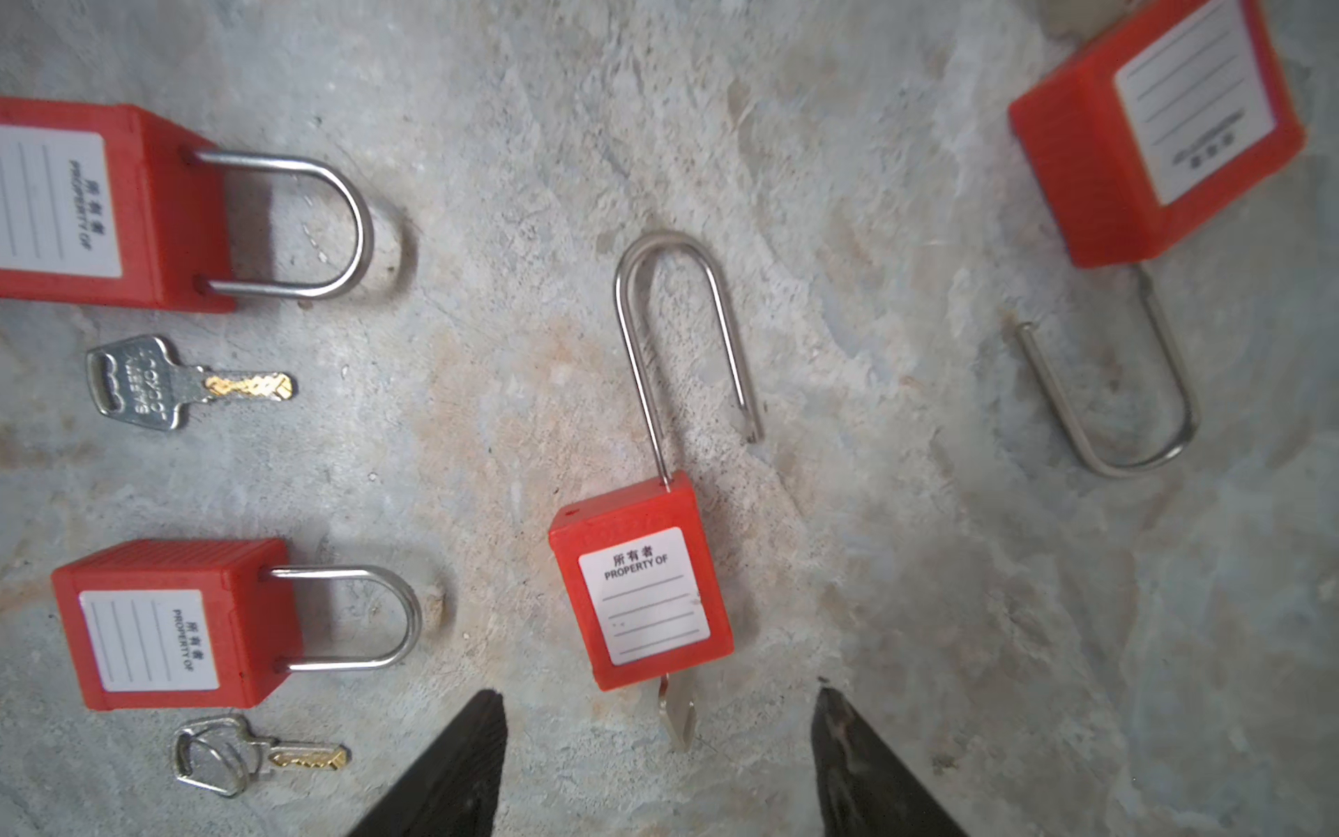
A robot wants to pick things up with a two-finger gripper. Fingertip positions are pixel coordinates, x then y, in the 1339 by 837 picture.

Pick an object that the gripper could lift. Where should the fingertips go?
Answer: [[541, 589], [742, 525]]

